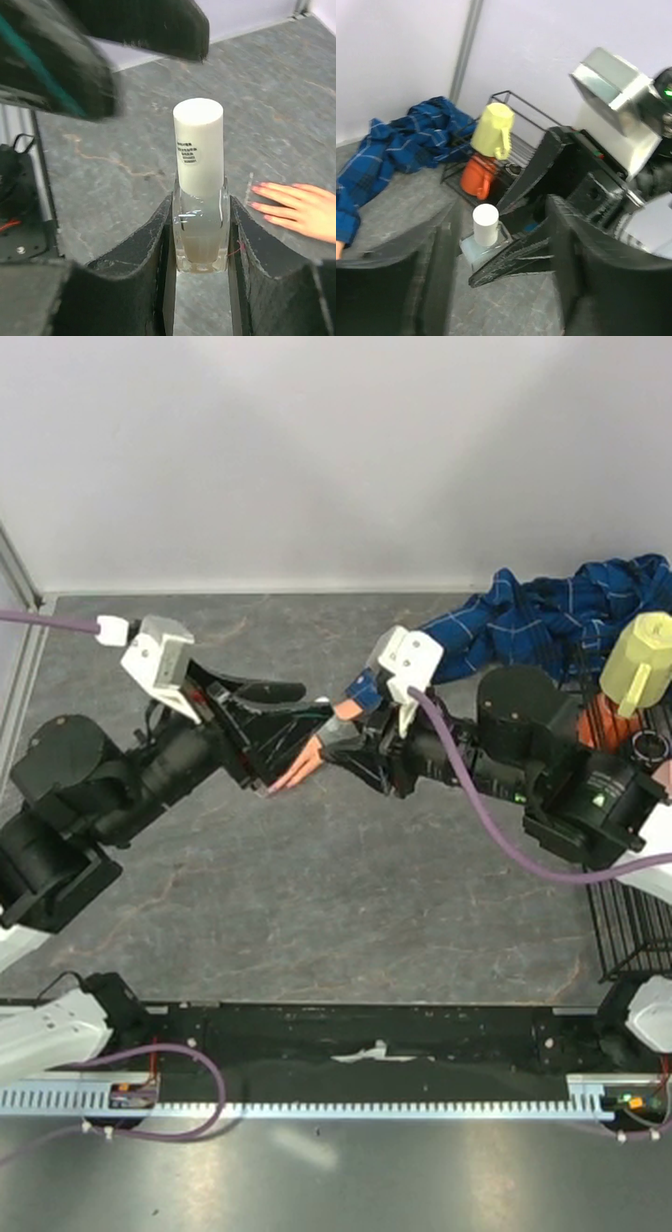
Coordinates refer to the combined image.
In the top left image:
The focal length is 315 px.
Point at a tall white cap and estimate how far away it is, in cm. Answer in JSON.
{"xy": [198, 147], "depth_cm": 9.6}
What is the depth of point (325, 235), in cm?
46.8
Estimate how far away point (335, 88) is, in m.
0.667
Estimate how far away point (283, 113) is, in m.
0.629
